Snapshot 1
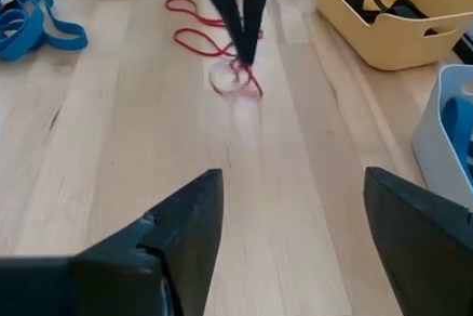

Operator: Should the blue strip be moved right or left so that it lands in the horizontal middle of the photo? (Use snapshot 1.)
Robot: left
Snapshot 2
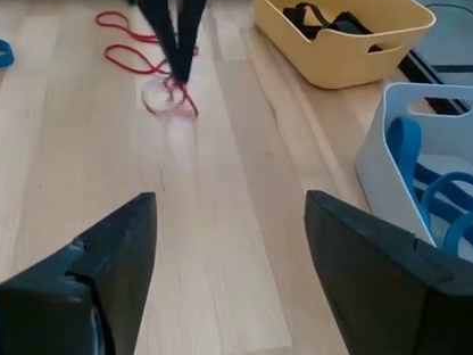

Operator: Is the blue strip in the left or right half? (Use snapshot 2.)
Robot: right
